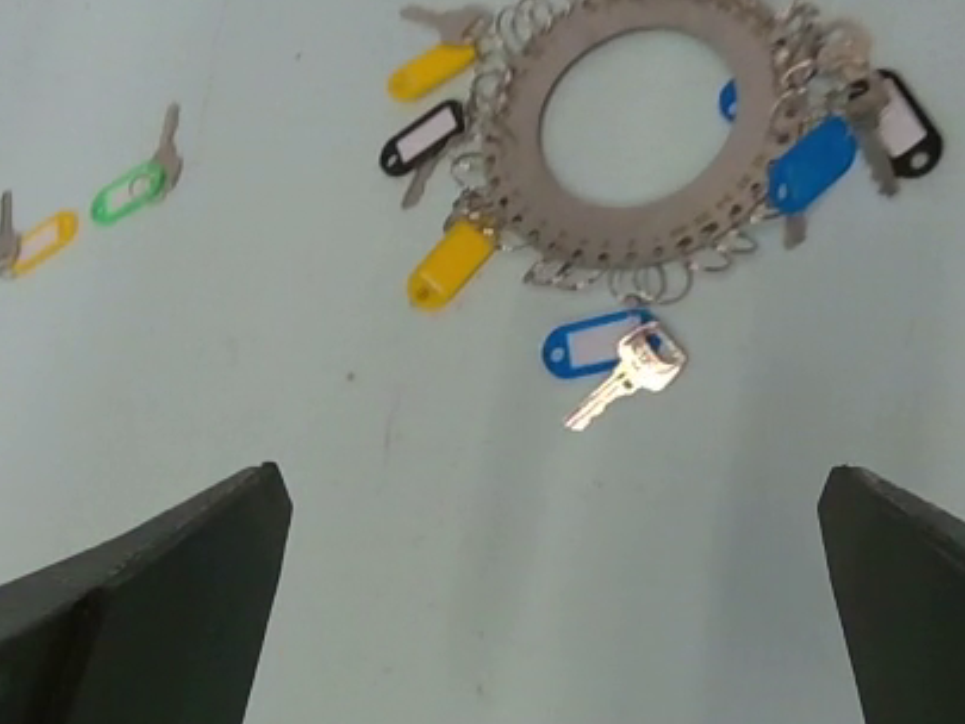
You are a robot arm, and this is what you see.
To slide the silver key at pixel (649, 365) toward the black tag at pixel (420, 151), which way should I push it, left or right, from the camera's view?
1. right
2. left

2

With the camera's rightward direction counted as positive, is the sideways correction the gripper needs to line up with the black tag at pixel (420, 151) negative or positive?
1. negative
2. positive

1

